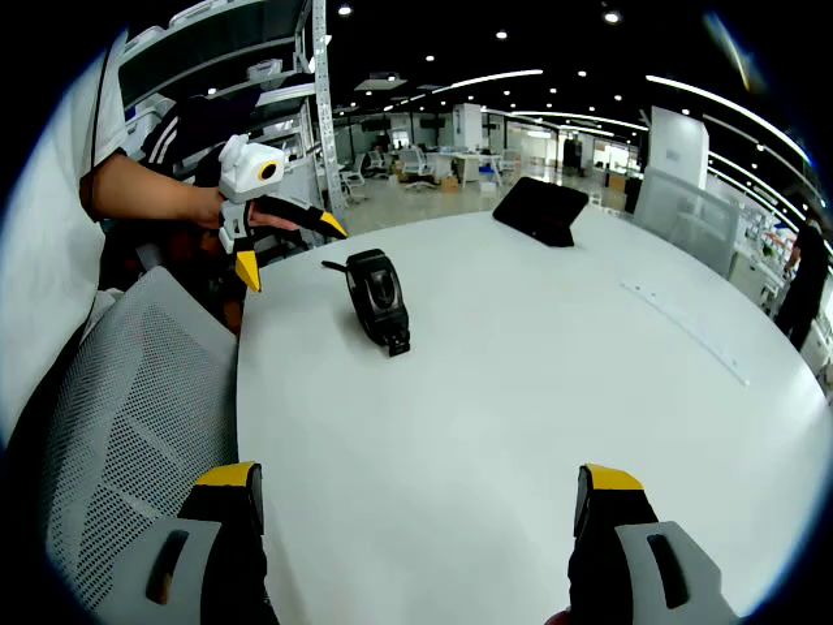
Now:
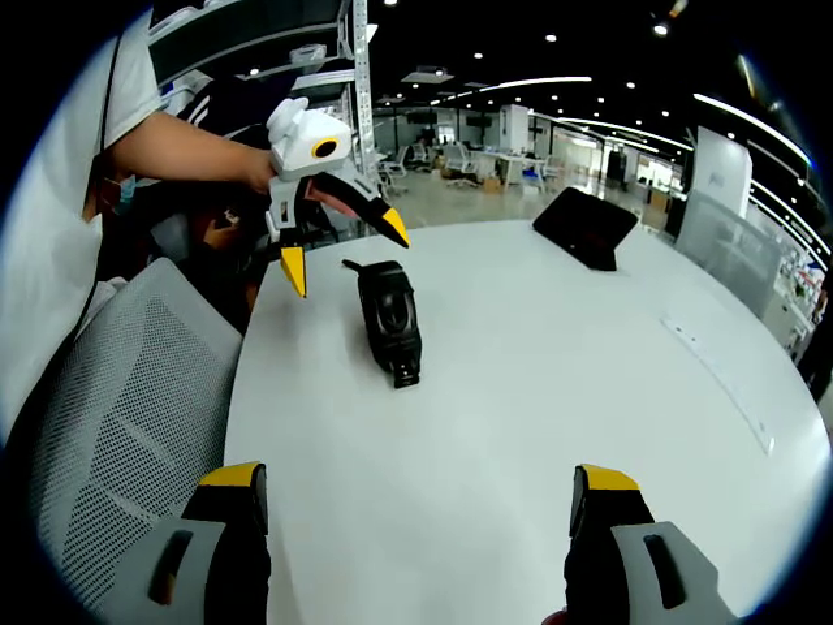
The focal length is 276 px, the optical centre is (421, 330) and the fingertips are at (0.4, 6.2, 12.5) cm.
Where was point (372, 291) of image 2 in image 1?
[361, 273]
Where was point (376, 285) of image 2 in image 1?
[364, 269]
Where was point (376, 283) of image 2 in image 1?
[363, 267]
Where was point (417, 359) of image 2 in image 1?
[406, 329]
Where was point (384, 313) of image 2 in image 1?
[375, 289]
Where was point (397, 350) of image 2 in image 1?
[388, 323]
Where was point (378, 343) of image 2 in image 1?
[370, 318]
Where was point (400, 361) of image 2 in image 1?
[391, 332]
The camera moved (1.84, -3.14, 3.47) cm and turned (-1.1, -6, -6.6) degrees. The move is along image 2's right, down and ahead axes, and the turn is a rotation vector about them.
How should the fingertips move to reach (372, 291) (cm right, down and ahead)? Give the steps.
Match in image 1: (361, 273)
Lens distortion: small
Without the rotation = (361, 273) rotated by (1.1, 6, 6.6) degrees = (398, 264)
Disparity in y = 264 − 291 = -27 px
Pixels from centre = 264 − 330 = -66 px
Depth = (focal length × move down − pixels from centre × move ahead) / disparity = (276 × (-3.14) − (-66) × 3.47) / (-27) = (-866.64 − (-229.02)) / (-27) = -637.62 / (-27) = 23.6 cm
Right of the camera = (x − centre x) × depth / focal length = (372 − 421) × 23.6 / 276 = -4.2 cm
Down from the camera = (y − centre y) × depth / focal length = (291 − 330) × 23.6 / 276 = -3.3 cm
From the fingertips = (right, down, depth) − fingertips = (-4.2, -3.3, 23.6) − (0.4, 6.2, 12.5) = (-4.6, -9.5, 11.1) cm
Would closing now pinch that exact spot? no
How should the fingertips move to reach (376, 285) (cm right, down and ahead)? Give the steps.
Match in image 1: (364, 269)
Lens distortion: small
Without the rotation = (364, 269) rotated by (1.1, 6, 6.6) degrees = (401, 260)
Disparity in x = 401 − 376 = 25 px
Pixels from centre = 401 − 421 = -20 px
Depth = (focal length × move right − pixels from centre × move ahead) / disparity = (276 × 1.84 − (-20) × 3.47) / 25 = (507.84 − (-69.4)) / 25 = 577.24 / 25 = 23.1 cm
Right of the camera = (x − centre x) × depth / focal length = (376 − 421) × 23.1 / 276 = -3.8 cm
Down from the camera = (y − centre y) × depth / focal length = (285 − 330) × 23.1 / 276 = -3.8 cm
From the fingertips = (right, down, depth) − fingertips = (-3.8, -3.8, 23.1) − (0.4, 6.2, 12.5) = (-4.2, -10.0, 10.6) cm
Would closing now pinch that exact spot? no
